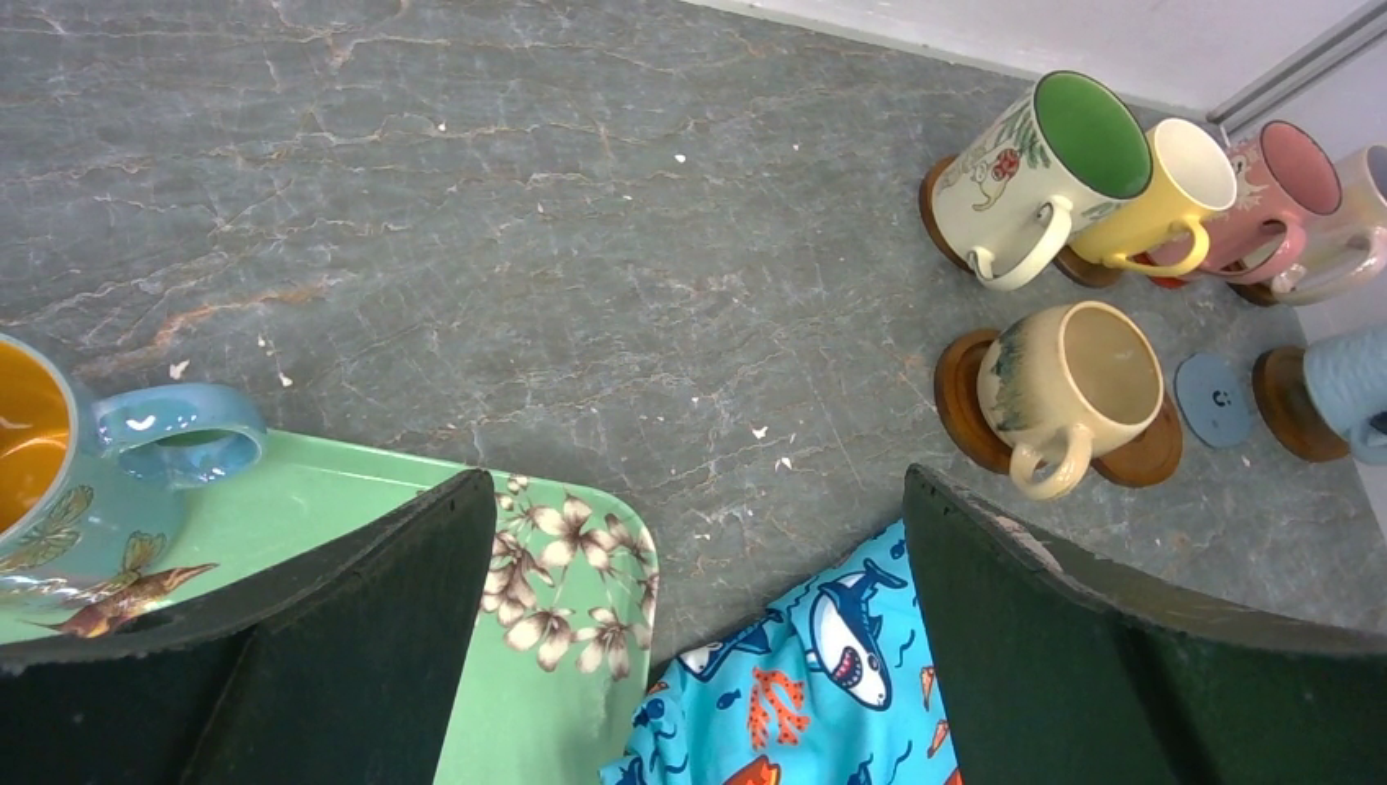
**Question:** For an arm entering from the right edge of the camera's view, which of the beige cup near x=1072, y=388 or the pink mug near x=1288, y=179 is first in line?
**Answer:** the pink mug

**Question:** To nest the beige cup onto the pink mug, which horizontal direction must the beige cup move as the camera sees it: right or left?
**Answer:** right

